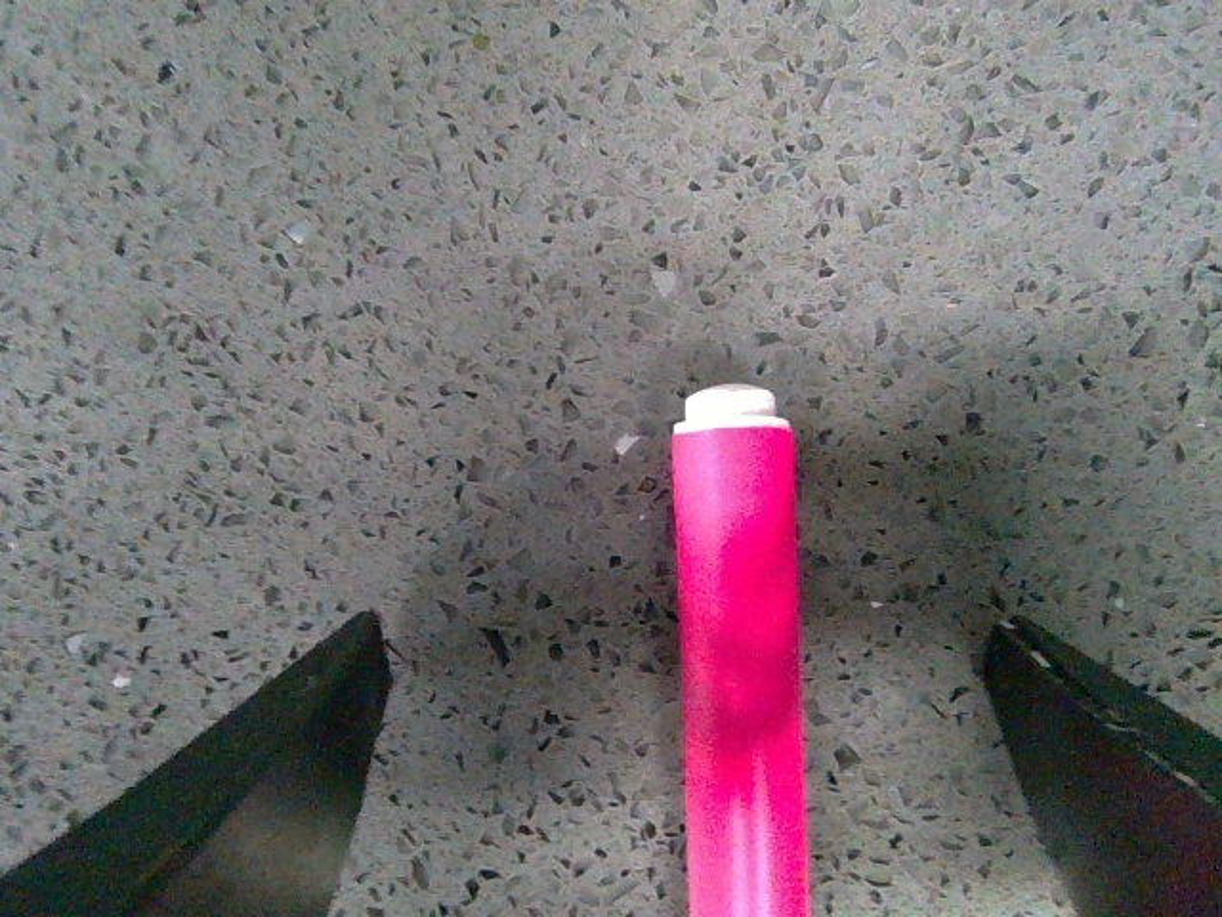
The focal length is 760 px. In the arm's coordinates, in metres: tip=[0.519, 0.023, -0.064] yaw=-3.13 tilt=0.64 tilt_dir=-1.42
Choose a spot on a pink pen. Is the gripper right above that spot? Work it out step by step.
Pink pen: at (732, 459)
Going straight down, the gripper lands at: (671, 638)
Error right in the image ≈ 0.006 m
Error up in the image ≈ 0.022 m
Image right, in the arm's axes = (cos(yaw), sin(yaw)) = (cos(-3.13), sin(-3.13)) = (-1.000, -0.012)
Image up, in the arm's axes = (-sin(yaw), cos(yaw)) = (0.012, -1.000)
Move = error right × image right + error up × image up = 0.006 × (-1.000, -0.012) + 0.022 × (0.012, -1.000) = (-0.006, -0.022) m
New position = tip + move = (0.519, 0.023) + (-0.006, -0.022) = (0.513, 0.001) m
Length of the move = √((-0.006)² + (-0.022)²) = 0.023 m
Lined up (within 0.02 m)? 0.023 ≥ 0.02, so no
